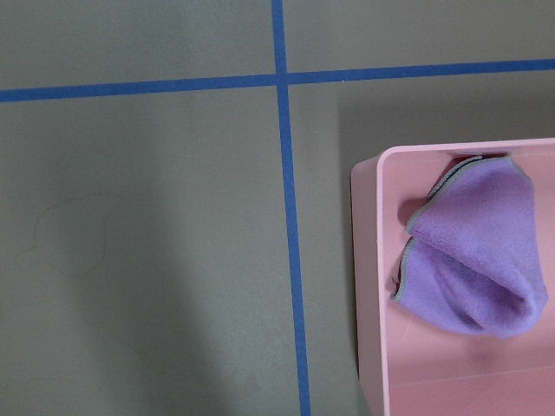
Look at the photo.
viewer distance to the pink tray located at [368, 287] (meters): 0.33
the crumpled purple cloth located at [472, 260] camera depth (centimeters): 33
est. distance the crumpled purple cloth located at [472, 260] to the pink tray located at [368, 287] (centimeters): 9
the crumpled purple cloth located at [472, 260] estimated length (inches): 7
